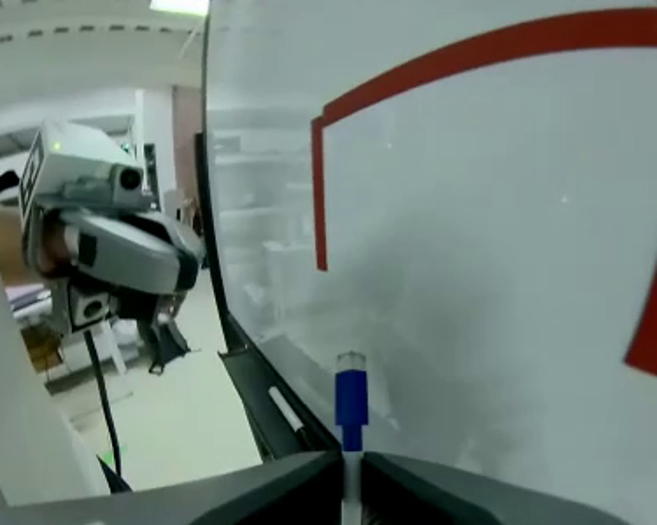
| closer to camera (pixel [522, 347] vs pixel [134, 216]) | Pixel [522, 347] |
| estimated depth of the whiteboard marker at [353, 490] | 8.5 cm |
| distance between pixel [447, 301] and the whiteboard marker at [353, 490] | 8.9 cm |
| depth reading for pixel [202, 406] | 127.8 cm |
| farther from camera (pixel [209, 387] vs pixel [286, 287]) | Pixel [209, 387] |
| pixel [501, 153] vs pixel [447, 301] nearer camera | Pixel [501, 153] |
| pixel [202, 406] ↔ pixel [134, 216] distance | 148.3 cm |
